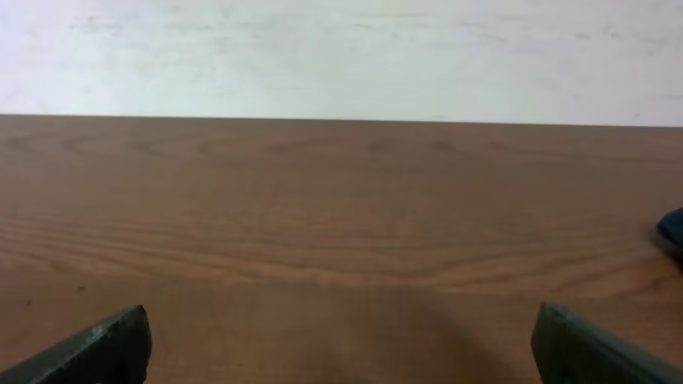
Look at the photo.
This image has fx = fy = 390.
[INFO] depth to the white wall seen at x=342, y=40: 560 millimeters
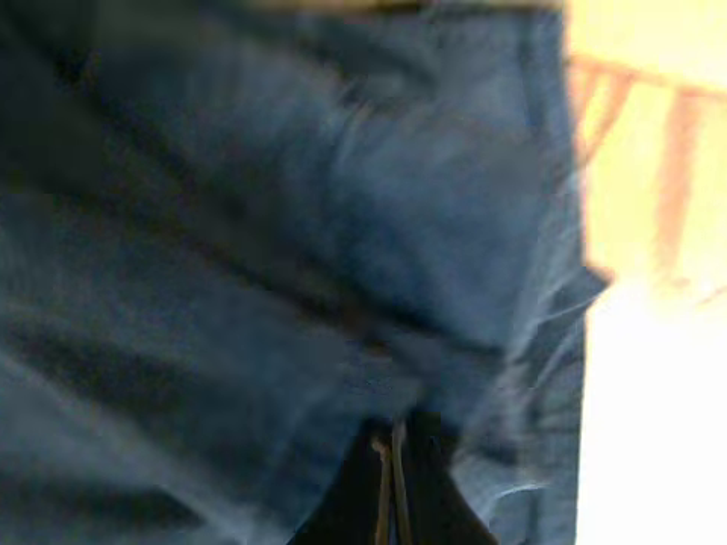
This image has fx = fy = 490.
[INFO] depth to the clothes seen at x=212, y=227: 163 millimeters
